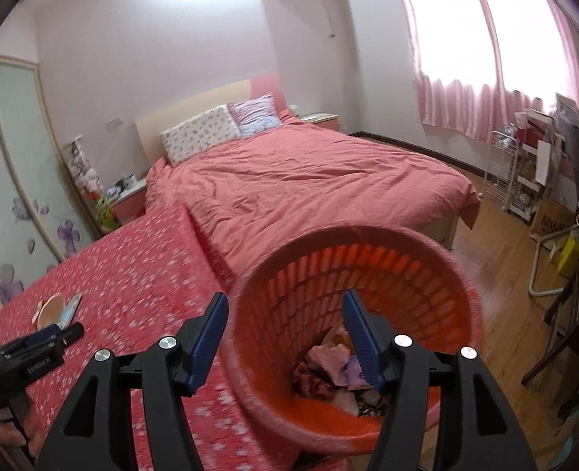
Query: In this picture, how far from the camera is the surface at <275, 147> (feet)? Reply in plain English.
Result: The distance between the lens and the surface at <275, 147> is 5.0 feet.
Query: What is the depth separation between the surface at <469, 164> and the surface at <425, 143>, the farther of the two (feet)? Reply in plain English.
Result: From the viewpoint, the surface at <425, 143> is farther than the surface at <469, 164> by approximately 1.2 feet.
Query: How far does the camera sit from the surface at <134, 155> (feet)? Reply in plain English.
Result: As far as I can tell, the surface at <134, 155> is 5.9 feet from the camera.
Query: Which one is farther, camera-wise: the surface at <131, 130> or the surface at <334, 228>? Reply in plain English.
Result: For the surface at <131, 130> versus the surface at <334, 228>, the deeper object is the surface at <131, 130>.
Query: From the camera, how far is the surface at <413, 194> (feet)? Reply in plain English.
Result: As far as I can tell, the surface at <413, 194> is 2.5 feet from the camera.
